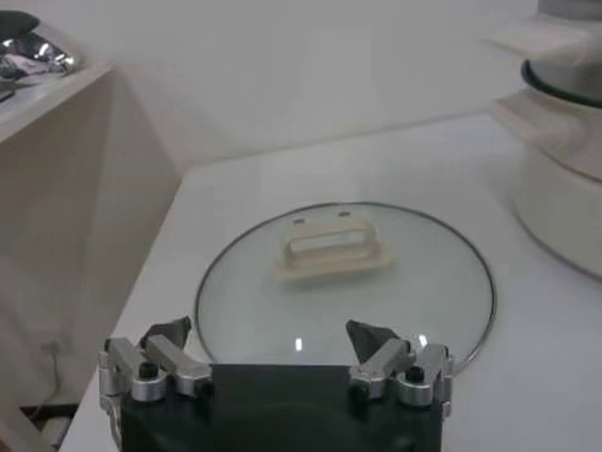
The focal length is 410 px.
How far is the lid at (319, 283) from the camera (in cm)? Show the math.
Real size ≈ 28.1 cm
Endpoints: (204, 278), (494, 291)
Size in pixels = sqrt((494 - 204)^2 + (291 - 278)^2) = 290 px
Distance from the camera = focal length * real size / size in pixels = 410 * 28.1 / 290 = 39.7 cm
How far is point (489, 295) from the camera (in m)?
0.342
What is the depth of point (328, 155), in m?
0.636
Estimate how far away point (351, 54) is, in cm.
61.1
